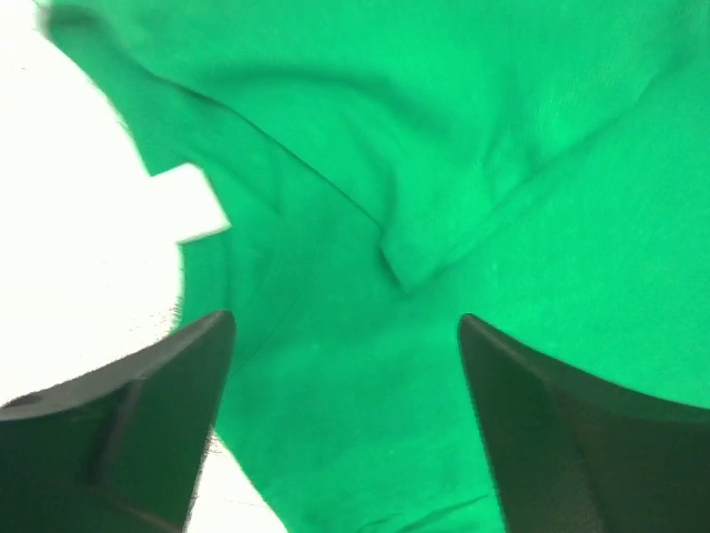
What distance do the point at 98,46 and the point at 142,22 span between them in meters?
0.027

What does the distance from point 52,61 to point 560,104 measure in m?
0.236

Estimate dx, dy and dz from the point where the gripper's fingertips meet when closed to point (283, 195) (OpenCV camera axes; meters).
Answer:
(-0.028, -0.053, 0.057)

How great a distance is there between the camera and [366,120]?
19.4cm

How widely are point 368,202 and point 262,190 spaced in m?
0.051

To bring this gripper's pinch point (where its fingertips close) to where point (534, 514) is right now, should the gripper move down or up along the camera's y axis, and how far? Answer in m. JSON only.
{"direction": "down", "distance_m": 0.034}

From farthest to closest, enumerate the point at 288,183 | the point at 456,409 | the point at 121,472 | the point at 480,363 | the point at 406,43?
the point at 456,409
the point at 288,183
the point at 406,43
the point at 480,363
the point at 121,472

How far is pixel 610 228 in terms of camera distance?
205 mm

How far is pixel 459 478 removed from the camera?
0.232m

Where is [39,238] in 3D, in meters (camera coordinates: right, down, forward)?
(-0.158, -0.017, 0.222)

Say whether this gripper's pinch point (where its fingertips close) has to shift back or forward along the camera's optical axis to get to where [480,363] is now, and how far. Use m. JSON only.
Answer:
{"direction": "back", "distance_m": 0.022}

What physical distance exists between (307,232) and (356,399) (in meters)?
0.090

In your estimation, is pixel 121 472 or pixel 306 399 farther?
pixel 306 399

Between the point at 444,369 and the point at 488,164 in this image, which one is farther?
the point at 444,369

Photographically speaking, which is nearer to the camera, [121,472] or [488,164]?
[121,472]

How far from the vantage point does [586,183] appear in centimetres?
20.1

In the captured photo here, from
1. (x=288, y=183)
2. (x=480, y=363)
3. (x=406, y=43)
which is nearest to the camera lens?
(x=480, y=363)

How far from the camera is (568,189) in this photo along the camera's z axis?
0.664 ft

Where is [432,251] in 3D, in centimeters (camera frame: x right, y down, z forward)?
(4.1, -0.9, 20.8)

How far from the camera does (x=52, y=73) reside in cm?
20.5

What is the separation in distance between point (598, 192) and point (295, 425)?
0.617ft

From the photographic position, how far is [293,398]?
8.86 inches

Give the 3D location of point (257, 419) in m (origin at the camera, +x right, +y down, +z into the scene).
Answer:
(-0.046, 0.077, 0.226)

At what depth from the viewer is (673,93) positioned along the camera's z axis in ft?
0.628

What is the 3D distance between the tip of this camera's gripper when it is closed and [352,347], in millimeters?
75

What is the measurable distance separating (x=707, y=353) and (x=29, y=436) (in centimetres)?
27.1

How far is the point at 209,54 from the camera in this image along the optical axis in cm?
19.1
